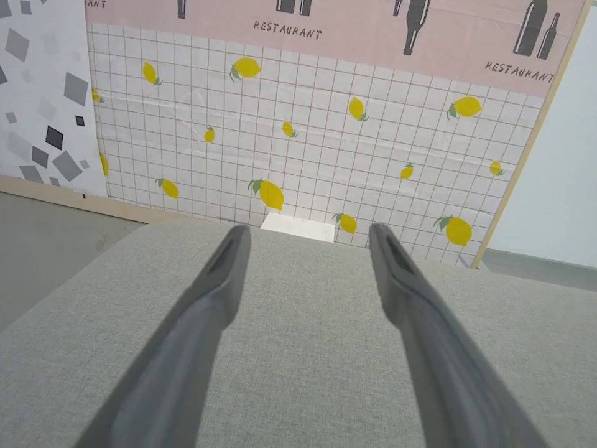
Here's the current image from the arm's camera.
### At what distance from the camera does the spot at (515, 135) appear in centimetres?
approximately 72.3 cm

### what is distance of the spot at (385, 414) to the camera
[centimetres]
approximately 22.7 cm

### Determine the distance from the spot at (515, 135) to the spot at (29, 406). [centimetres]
approximately 94.0 cm

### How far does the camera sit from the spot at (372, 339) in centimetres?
approximately 28.9 cm

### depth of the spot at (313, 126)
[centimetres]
approximately 78.6 cm

